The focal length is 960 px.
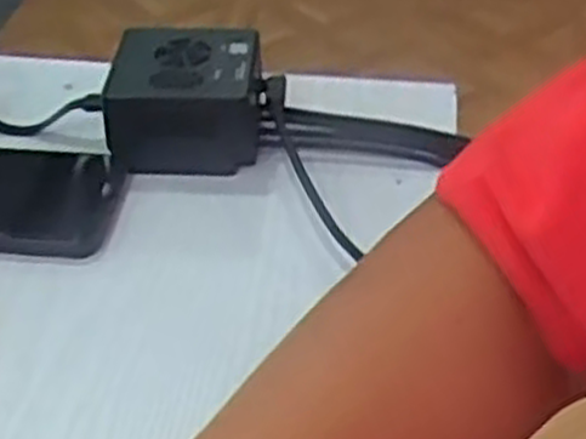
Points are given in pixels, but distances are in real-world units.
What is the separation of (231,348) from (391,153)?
157 mm

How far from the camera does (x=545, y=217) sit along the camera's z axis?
0.295m

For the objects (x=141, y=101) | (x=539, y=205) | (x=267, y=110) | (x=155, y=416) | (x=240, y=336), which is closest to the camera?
(x=539, y=205)

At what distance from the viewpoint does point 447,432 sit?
1.029 feet

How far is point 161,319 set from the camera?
17.44 inches

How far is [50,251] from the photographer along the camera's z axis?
455 mm

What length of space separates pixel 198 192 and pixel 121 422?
0.149 metres

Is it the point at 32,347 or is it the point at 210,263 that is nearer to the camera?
the point at 32,347

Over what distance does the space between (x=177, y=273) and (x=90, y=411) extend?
9.4cm

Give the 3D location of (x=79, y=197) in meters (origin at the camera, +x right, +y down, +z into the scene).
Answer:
(-0.120, -0.013, 0.534)

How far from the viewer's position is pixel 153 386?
1.336 ft

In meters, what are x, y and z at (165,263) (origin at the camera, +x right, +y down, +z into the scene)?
(-0.062, 0.022, 0.468)

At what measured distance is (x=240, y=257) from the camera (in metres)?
0.473

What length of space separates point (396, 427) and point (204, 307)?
0.166 metres

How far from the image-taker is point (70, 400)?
39.4cm

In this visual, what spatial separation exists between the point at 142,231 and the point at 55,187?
8.1 centimetres

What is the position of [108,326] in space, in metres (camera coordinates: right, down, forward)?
(-0.084, 0.049, 0.435)

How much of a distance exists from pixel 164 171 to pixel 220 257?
0.065 metres

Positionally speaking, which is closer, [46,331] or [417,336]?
[417,336]

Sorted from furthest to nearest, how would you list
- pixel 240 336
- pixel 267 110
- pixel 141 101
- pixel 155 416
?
pixel 267 110 → pixel 141 101 → pixel 240 336 → pixel 155 416

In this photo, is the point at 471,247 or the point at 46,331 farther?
the point at 46,331

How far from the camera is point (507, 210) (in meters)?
0.306

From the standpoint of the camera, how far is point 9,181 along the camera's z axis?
53.5 cm
